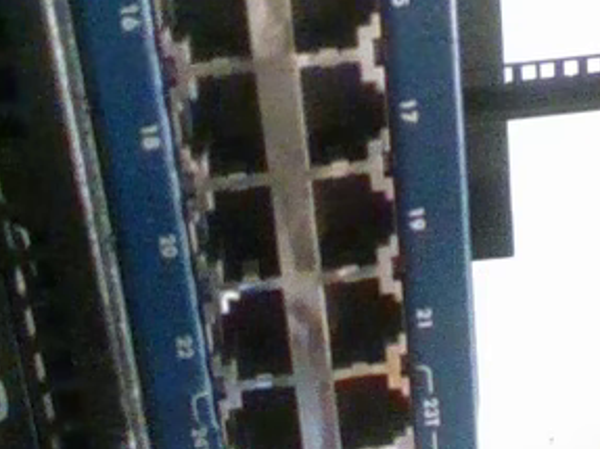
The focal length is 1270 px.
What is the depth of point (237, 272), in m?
0.163
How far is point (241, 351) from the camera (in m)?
0.167
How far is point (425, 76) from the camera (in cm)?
15.5
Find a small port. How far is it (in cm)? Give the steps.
Pixel: (345, 107)
Opposite edges: (339, 66), (350, 159)
Apparent span = sqrt((350 - 339)^2 + (159 - 66)^2) = 94 px
True span: about 1.2 cm
Depth = focal length * true span / apparent span = 1270 * 1.2 / 94 = 16.2 cm
